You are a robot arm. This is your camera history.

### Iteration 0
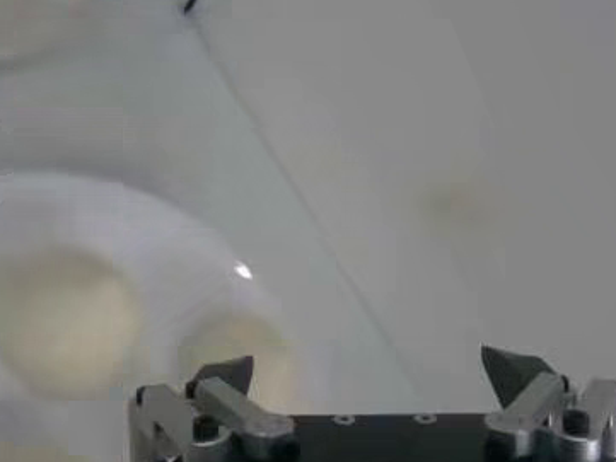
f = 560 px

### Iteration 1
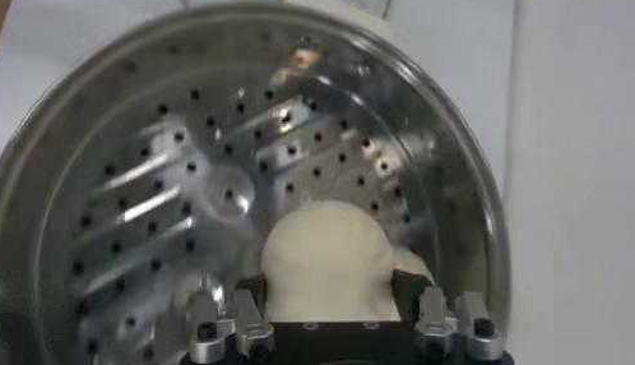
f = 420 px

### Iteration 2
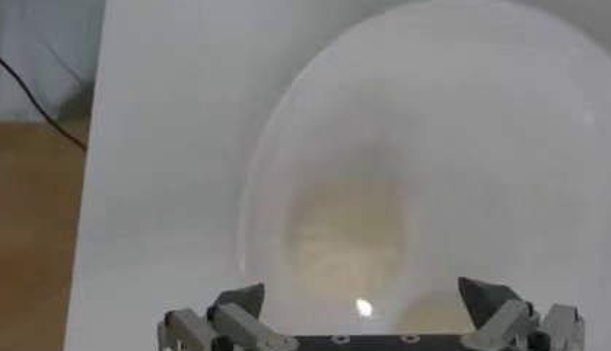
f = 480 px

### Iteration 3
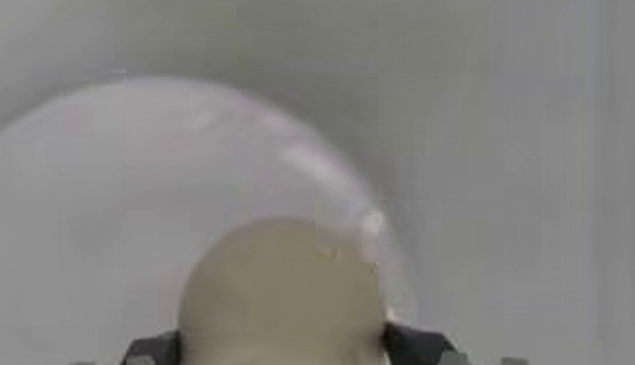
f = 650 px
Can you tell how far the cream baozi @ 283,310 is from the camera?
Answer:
About 221 mm
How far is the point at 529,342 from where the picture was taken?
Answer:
About 491 mm
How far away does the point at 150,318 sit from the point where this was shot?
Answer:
About 387 mm
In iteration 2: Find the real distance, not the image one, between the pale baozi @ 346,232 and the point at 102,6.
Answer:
About 673 mm
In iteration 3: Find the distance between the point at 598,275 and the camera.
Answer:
About 516 mm
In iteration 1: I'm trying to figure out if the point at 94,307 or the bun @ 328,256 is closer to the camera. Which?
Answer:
The bun @ 328,256
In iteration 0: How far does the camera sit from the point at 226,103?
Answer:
About 616 mm
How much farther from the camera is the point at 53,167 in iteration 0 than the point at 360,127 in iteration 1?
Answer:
57 mm
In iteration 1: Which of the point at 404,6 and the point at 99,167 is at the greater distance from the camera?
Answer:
The point at 404,6
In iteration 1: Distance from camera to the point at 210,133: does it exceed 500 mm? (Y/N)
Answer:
N
